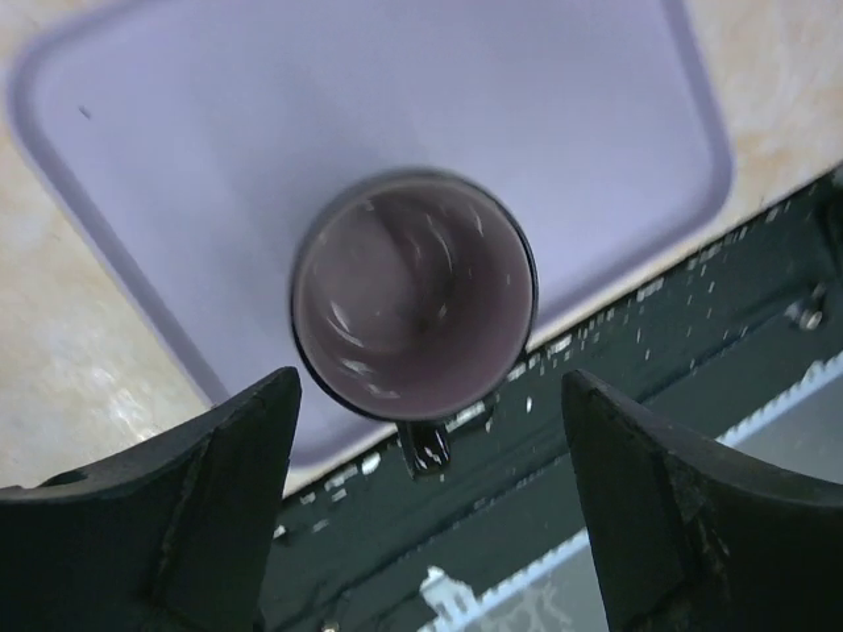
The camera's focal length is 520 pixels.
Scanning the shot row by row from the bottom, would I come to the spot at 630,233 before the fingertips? No.
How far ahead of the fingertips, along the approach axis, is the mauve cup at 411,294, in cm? 9.1 cm forward.
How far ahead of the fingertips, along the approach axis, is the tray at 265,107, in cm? 13.9 cm forward.
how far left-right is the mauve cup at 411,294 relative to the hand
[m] 0.010 m to the left or so.
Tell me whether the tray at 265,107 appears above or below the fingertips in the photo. In the photo, the tray at 265,107 is above the fingertips.
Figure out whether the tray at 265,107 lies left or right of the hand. Left!
